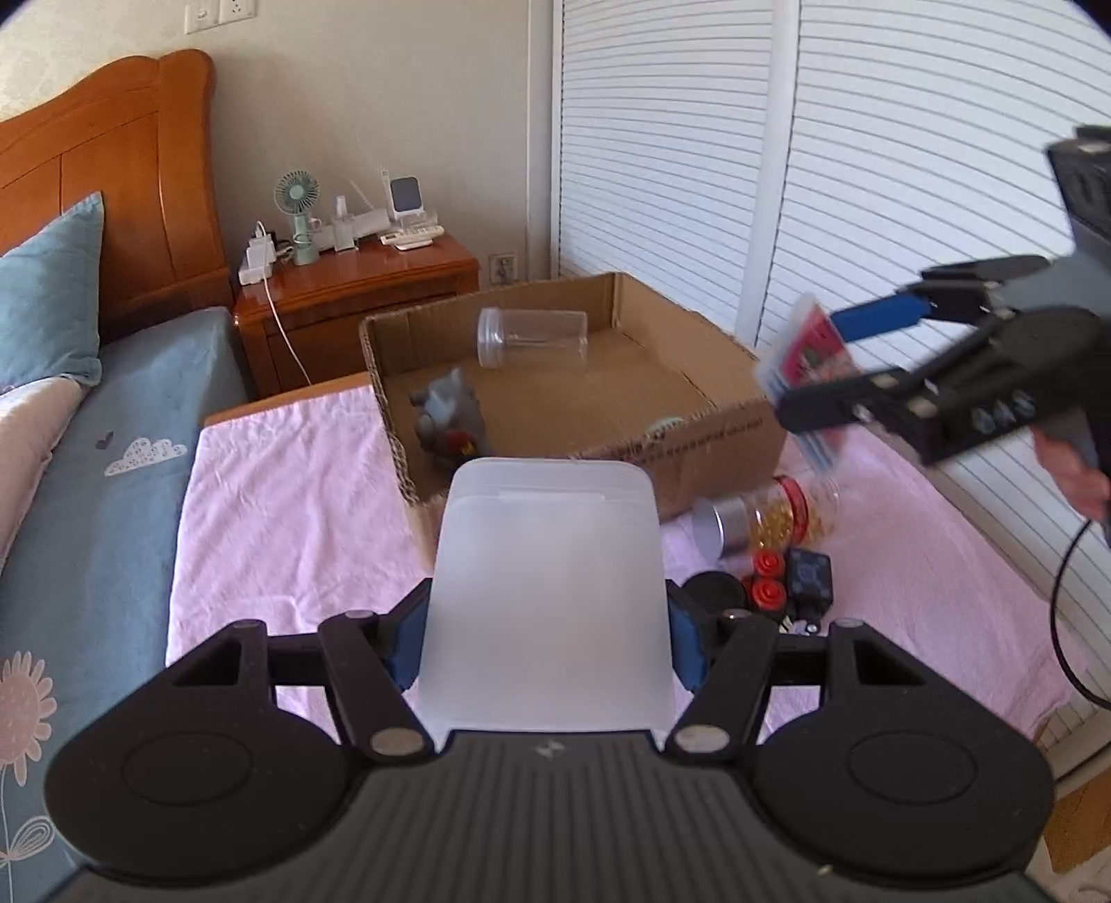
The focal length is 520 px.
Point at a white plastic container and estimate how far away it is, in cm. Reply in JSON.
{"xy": [546, 631], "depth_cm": 11.5}
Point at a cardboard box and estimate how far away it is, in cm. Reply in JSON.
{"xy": [657, 362], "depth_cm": 45.8}
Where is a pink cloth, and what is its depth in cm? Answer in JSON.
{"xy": [295, 531], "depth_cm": 32.0}
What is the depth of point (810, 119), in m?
0.496
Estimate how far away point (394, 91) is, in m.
0.961
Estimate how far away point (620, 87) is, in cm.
85.7
